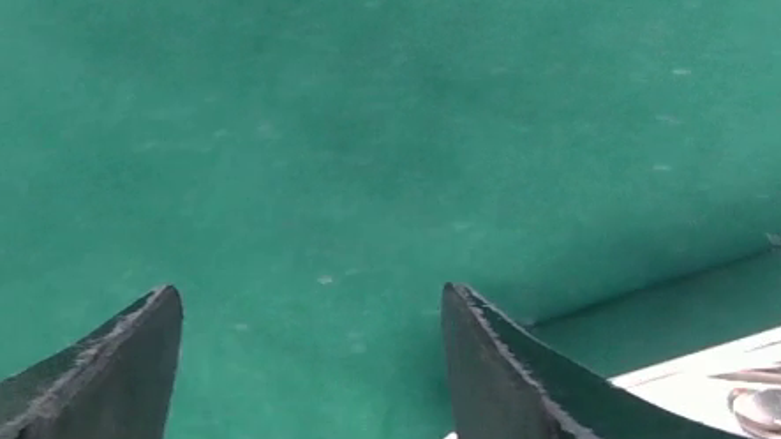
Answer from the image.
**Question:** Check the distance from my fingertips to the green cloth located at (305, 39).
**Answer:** The separation between the fingertips and the green cloth located at (305, 39) measures 0.085 m.

